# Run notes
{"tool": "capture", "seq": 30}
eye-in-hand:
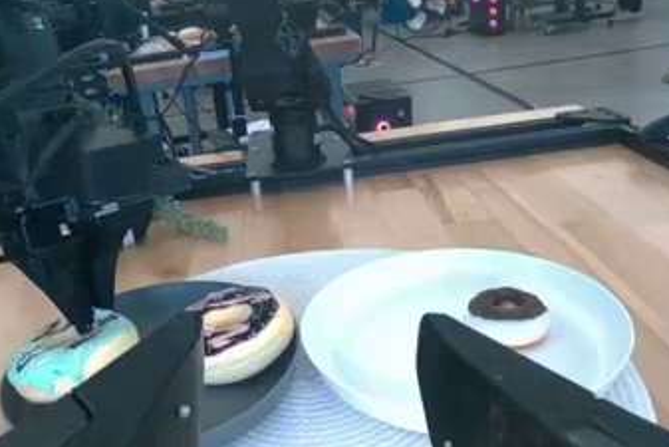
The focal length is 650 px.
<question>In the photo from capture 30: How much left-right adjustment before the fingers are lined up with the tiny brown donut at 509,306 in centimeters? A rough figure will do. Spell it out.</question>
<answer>Fifteen centimetres right.</answer>
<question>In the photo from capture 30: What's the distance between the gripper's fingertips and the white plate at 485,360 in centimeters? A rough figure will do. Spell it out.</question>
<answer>Three centimetres.</answer>
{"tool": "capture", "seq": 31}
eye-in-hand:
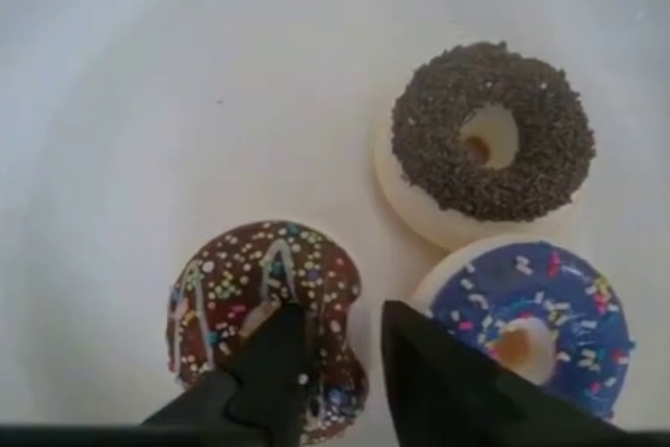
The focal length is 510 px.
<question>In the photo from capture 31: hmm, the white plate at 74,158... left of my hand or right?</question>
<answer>Left.</answer>
